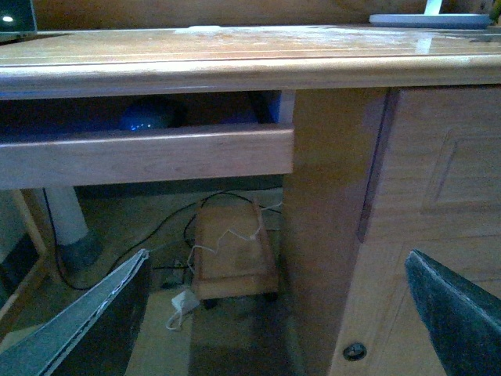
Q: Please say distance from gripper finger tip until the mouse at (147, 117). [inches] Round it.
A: I'd put it at 10 inches.
